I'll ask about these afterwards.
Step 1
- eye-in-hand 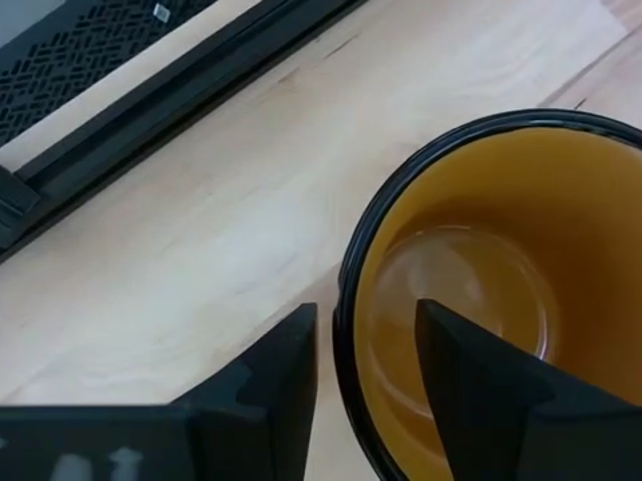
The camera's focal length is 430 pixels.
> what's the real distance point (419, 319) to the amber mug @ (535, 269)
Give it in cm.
9.5
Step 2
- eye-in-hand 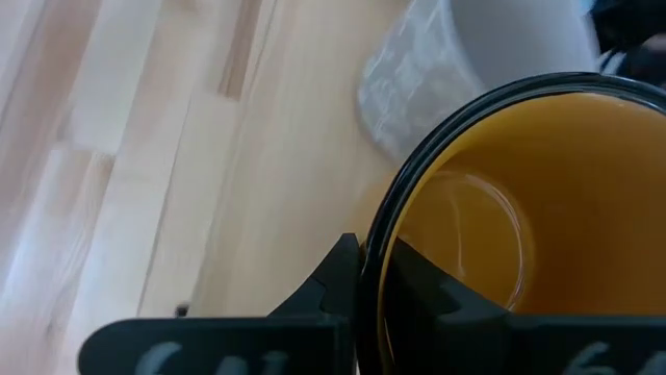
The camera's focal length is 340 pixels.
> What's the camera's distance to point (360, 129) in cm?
21.4
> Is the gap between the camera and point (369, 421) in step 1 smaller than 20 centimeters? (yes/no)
Yes.
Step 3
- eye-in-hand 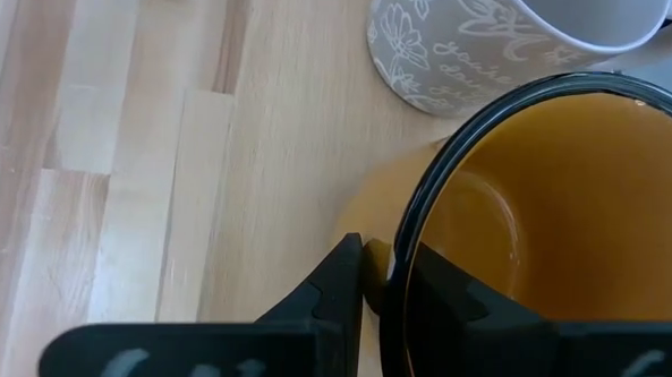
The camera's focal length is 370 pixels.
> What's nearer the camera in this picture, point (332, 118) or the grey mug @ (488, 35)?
grey mug @ (488, 35)
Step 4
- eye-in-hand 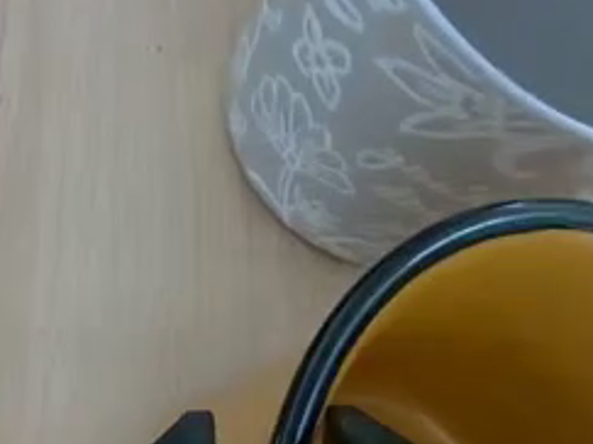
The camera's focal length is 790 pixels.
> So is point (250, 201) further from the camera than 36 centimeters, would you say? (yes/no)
No.
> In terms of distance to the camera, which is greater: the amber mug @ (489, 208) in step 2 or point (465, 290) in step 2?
amber mug @ (489, 208) in step 2
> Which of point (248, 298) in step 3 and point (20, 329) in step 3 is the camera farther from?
point (20, 329) in step 3
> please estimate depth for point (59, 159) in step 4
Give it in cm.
19.4
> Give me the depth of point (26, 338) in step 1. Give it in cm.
19.8
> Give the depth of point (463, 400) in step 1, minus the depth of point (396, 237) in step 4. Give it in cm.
-11.1
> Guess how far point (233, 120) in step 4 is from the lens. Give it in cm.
20.7
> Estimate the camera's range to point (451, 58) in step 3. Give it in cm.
14.3
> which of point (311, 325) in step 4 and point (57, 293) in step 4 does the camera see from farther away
point (311, 325) in step 4
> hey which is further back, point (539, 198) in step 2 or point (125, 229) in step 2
point (125, 229) in step 2
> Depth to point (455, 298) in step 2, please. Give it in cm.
6.5
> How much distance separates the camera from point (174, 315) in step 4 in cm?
19.3
